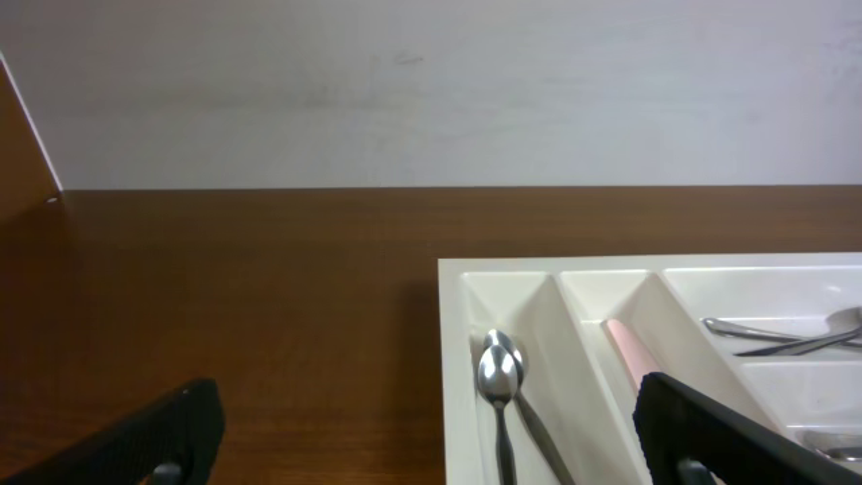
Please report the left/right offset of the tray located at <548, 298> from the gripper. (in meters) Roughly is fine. 0.09 meters right.
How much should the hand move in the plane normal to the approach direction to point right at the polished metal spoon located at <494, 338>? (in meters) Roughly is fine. 0.04 meters right, 0.13 meters down.
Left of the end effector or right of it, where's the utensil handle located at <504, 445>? Right.
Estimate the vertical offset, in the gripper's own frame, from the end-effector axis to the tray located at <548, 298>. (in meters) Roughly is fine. 0.12 meters down.
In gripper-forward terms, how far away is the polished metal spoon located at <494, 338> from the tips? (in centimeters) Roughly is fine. Approx. 18 centimeters.
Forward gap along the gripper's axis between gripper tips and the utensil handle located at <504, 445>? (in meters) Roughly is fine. Approx. 0.11 meters.
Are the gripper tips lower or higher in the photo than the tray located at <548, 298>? Lower.
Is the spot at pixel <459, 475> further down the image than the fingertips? Yes.
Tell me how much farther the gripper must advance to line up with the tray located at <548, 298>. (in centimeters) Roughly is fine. Approx. 22 centimeters.
